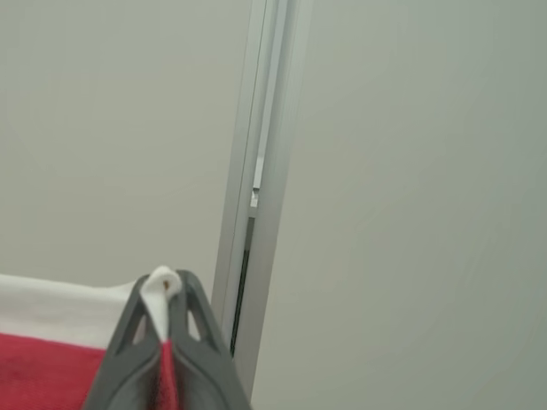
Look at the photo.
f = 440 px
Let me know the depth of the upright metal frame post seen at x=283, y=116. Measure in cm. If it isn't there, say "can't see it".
Approximately 63.3 centimeters.

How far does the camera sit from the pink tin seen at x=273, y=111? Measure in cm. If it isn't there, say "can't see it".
can't see it

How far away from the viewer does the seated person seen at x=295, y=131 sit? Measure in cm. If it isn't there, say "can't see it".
can't see it

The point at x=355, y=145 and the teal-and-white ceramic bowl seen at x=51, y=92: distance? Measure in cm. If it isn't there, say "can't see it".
can't see it

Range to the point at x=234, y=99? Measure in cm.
Approximately 62.8 centimeters.

